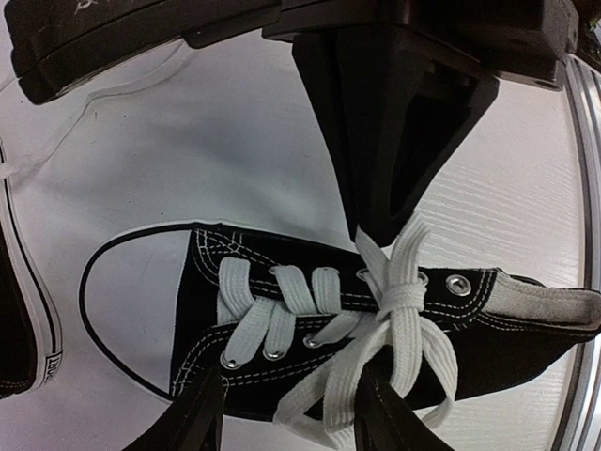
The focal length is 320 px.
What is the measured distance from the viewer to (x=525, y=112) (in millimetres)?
204

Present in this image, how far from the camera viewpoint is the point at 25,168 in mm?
167

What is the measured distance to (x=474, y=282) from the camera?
105 millimetres

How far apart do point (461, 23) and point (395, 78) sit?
2.5 centimetres

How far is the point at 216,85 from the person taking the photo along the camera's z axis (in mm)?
189

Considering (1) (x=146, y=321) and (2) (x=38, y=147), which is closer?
(1) (x=146, y=321)

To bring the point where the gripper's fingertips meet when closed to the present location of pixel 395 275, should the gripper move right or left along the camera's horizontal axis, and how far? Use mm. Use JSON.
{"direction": "right", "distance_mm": 34}

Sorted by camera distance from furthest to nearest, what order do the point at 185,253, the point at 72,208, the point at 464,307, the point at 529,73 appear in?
1. the point at 72,208
2. the point at 185,253
3. the point at 464,307
4. the point at 529,73

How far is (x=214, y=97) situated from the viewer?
187 millimetres

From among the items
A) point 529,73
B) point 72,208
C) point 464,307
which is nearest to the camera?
point 529,73

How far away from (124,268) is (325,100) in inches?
3.91

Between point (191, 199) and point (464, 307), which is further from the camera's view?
point (191, 199)

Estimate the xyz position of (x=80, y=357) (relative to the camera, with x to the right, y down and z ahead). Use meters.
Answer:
(-0.119, 0.077, 0.141)

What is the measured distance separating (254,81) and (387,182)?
133 mm

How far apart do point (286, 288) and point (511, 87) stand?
0.827 ft

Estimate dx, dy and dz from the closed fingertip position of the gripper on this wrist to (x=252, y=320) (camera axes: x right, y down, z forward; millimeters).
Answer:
(-15, -16, 15)

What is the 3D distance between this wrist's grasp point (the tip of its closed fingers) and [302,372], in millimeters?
27

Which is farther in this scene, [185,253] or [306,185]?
[306,185]

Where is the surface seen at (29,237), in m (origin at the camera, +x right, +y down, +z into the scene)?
(-0.167, 0.011, 0.156)

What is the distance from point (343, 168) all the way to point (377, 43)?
4.5cm

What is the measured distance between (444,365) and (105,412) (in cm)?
17.0

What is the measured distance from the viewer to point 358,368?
88 mm

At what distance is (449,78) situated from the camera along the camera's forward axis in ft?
0.296

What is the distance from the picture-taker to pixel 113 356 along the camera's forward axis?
11.3 centimetres

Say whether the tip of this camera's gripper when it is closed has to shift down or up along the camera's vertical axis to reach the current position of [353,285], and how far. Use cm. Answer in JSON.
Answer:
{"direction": "up", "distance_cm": 2.9}

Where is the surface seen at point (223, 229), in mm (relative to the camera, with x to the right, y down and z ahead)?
(-29, 4, 131)

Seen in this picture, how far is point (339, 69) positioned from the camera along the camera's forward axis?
8.9cm
